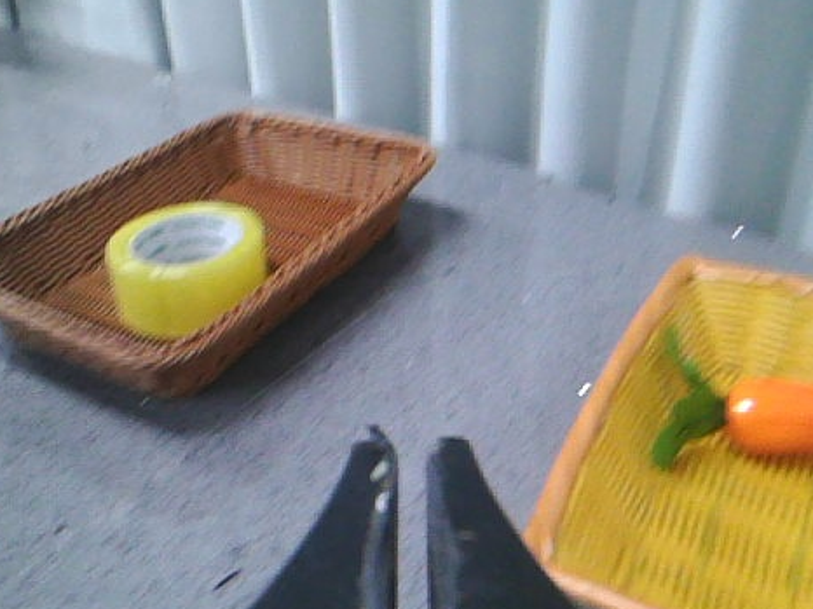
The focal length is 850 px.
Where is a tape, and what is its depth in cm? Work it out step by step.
Position in the image: (210, 264)
Endpoints: (111, 287), (264, 249)
Size in pixels = √((264 - 111)² + (287 - 249)²) = 158 px
Physical size ≈ 10.9 cm
Depth = focal length · physical size / size in pixels = 850 · 10.9 / 158 = 58.6 cm
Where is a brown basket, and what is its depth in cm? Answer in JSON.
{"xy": [327, 185], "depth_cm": 78.4}
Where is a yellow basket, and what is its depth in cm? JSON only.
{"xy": [730, 557], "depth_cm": 43.1}
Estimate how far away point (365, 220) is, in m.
0.64
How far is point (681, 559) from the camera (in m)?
0.43
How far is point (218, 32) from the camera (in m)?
1.07
